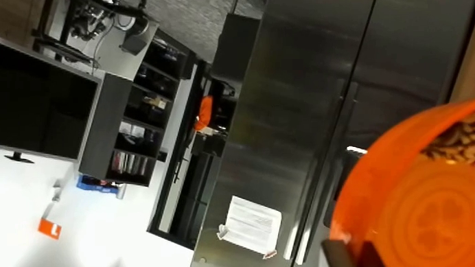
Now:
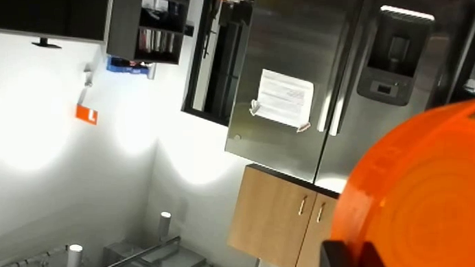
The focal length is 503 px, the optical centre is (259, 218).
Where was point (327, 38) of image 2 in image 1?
[295, 172]
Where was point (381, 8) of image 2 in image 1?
[347, 148]
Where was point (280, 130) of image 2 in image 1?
[246, 257]
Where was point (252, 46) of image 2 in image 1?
[223, 175]
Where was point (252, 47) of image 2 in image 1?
[223, 175]
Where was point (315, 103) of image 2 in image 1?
[282, 231]
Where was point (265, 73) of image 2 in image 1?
[235, 199]
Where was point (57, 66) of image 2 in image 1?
[26, 180]
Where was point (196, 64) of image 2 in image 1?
[166, 187]
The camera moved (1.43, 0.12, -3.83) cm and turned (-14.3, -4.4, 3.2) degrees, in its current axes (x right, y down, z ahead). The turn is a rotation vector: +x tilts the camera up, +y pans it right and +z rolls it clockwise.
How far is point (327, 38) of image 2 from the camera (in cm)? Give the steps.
Same point in image 1: (295, 172)
Lens distortion: small
Corrected for the turn = (295, 172) rotated by (14.3, 4.4, -3.2) degrees = (331, 35)
Shift in x = 331 - 327 = 4 px, too small to triangulate
Depth ≈ 232.4 cm
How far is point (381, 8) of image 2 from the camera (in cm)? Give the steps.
Same point in image 1: (347, 148)
Lens distortion: small
Corrected for the turn = (347, 148) rotated by (14.3, 4.4, -3.2) degrees = (387, 3)
Shift in x = 387 - 381 = 6 px, too small to triangulate
Depth ≈ 217.8 cm
